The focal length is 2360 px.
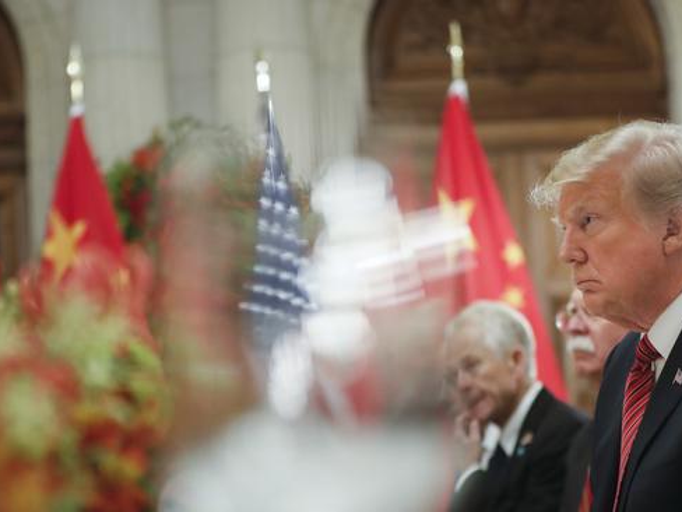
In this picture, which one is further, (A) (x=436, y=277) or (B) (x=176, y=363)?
(A) (x=436, y=277)

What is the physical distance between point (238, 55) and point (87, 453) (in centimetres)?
961

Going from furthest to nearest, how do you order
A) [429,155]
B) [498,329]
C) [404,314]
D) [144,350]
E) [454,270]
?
[429,155]
[454,270]
[498,329]
[404,314]
[144,350]

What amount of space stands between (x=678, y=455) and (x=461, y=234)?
264 inches

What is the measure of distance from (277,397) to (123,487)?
38 cm

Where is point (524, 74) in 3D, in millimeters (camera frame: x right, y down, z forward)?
(970, -955, 12457)

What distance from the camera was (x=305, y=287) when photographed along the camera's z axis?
274 cm

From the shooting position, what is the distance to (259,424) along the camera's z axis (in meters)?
2.05

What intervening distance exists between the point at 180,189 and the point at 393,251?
6.19 ft

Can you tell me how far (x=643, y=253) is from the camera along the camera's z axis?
3705 millimetres

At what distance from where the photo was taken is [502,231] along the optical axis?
33.7 feet

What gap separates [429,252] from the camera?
7.93 metres

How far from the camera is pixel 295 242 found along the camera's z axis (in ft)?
8.44

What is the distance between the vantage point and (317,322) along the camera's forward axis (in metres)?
2.78

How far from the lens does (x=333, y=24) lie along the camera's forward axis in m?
11.9

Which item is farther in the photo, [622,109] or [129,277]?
[622,109]

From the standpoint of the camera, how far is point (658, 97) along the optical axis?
12501mm

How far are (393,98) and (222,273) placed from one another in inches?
401

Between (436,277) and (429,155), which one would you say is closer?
(436,277)

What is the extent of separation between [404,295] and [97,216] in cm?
637

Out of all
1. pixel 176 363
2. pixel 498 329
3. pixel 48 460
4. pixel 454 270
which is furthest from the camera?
pixel 454 270

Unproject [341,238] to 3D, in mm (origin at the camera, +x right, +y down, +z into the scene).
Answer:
(1, -24, 3197)

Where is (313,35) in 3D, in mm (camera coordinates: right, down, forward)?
(-137, -1104, 11848)
